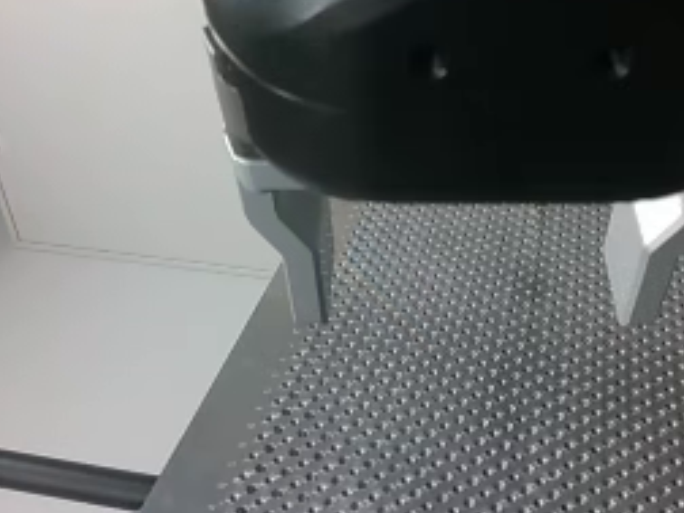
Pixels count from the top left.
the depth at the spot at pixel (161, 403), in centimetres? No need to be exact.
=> 161
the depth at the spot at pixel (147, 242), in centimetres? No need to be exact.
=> 196
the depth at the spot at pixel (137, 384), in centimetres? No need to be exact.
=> 166
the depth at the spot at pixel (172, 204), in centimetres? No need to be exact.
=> 187
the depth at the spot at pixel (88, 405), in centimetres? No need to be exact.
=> 162
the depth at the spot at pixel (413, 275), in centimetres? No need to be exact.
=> 83
